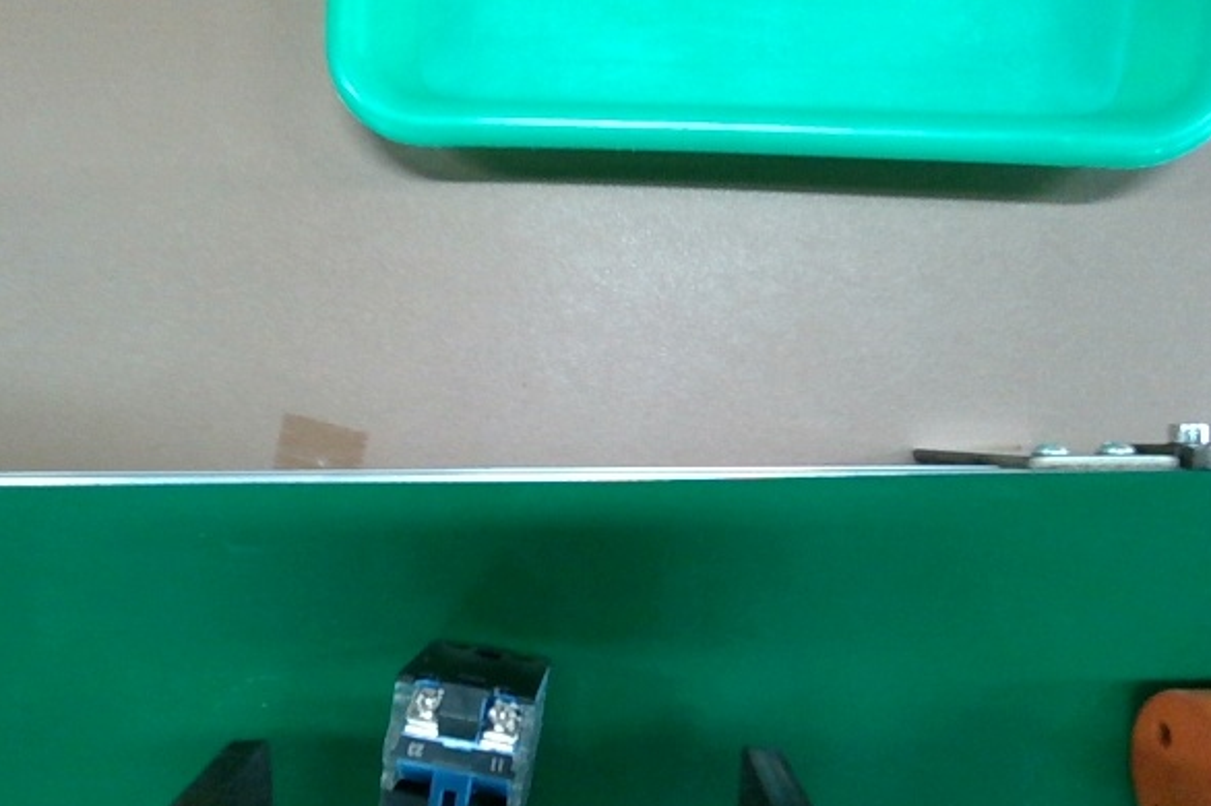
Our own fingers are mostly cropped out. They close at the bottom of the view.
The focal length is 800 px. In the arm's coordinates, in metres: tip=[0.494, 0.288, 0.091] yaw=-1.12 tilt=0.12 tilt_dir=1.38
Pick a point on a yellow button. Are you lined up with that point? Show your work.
Yellow button: at (455, 794)
Going straight down, the gripper lands at: (512, 767)
Offset right in the image ≈ -0.009 m
Offset up in the image ≈ 0.001 m
Image right, in the arm's axes = (cos(yaw), sin(yaw)) = (cos(-1.12), sin(-1.12)) = (0.436, -0.900)
Image up, in the arm's axes = (-sin(yaw), cos(yaw)) = (0.900, 0.436)
Move = offset right · image right + offset up · image up = -0.009 · (0.436, -0.900) + 0.001 · (0.900, 0.436) = (-0.003, 0.009) m
Goal = tip + move = (0.494, 0.288) + (-0.003, 0.009) = (0.491, 0.297) m
Length of the move = √((-0.003)² + 0.009²) = 0.009 m
Lined up (within 0.02 m)? 0.009 < 0.02, so yes
